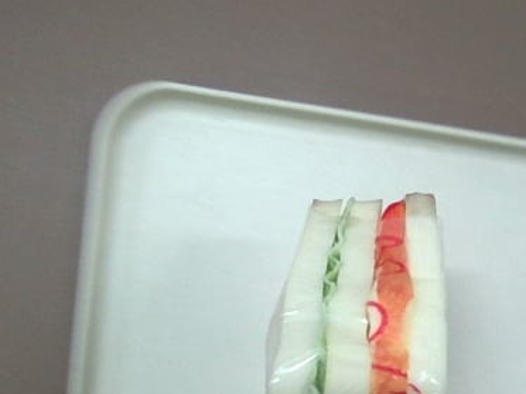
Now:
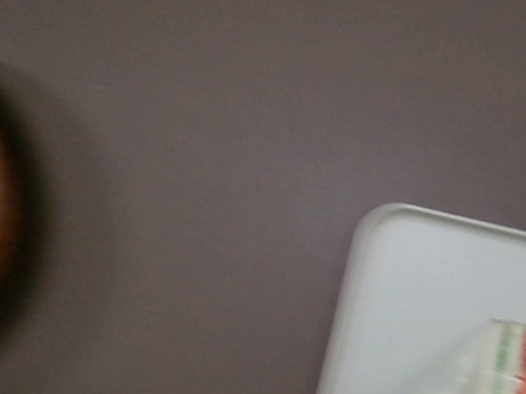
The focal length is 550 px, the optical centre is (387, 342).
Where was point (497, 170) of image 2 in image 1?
[301, 24]
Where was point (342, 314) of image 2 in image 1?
[93, 264]
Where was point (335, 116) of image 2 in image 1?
out of view
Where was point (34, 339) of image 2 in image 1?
out of view
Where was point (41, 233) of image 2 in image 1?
out of view
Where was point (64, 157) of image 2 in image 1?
out of view
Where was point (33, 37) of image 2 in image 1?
out of view
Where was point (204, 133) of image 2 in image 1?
out of view
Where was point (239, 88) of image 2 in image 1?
out of view
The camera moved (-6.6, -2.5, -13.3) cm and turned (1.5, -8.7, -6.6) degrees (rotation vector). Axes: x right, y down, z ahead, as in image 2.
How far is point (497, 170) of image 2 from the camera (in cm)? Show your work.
In image 1: (301, 24)
Lens distortion: small
Corrected for the turn = (301, 24) rotated by (-1.5, 8.7, 6.6) degrees = (421, 42)
Shift in y = 42 - 170 = -128 px
Pixels from centre = 42 - 342 = -300 px
Depth = (focal length × move down - pixels from centre × move ahead) / shift = (550 × (-2.5) - (-300) × (-13.3)) / (-128) = (-1375 - 3990) / (-128) = -5365 / (-128) = 41.9 cm
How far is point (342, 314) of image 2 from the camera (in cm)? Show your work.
In image 1: (93, 264)
Lens distortion: small
Corrected for the turn = (93, 264) rotated by (-1.5, 8.7, 6.6) degrees = (203, 257)
Shift in x = 203 - 342 = -139 px
Pixels from centre = 203 - 387 = -184 px
Depth = (focal length × move right - pixels from centre × move ahead) / shift = (550 × (-6.6) - (-184) × (-13.3)) / (-139) = (-3630 - 2447.2) / (-139) = -6077.2 / (-139) = 43.7 cm
